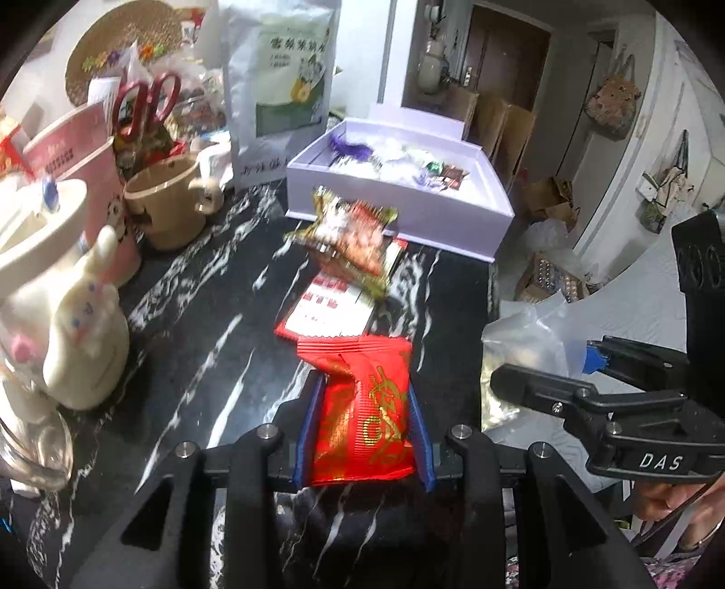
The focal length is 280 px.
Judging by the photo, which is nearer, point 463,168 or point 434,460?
point 434,460

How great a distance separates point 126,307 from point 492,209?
1.129 feet

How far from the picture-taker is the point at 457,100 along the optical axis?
0.614 meters

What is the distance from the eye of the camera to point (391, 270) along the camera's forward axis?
233mm

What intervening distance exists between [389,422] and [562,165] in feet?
9.313

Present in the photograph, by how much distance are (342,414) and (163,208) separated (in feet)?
0.760

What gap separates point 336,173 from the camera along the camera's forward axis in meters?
0.228

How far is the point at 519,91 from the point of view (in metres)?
2.063

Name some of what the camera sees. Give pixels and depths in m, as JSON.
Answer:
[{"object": "red snack packet", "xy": [366, 408], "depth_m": 0.093}, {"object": "marble table", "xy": [190, 308], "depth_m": 0.194}, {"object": "lilac box", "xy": [403, 220], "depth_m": 0.254}]

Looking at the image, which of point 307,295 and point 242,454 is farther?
point 307,295

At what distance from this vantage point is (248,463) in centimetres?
6.2

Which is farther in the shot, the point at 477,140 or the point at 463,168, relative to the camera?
the point at 477,140

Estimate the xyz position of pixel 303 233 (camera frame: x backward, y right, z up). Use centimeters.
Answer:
(-18.5, -4.0, 5.1)

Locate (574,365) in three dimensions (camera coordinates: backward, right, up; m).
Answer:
(-0.129, 0.128, -0.035)

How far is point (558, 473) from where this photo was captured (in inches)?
2.04

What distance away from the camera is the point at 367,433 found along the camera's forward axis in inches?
3.51

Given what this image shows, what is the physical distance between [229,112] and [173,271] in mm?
182

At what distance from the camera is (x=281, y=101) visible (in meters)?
0.257
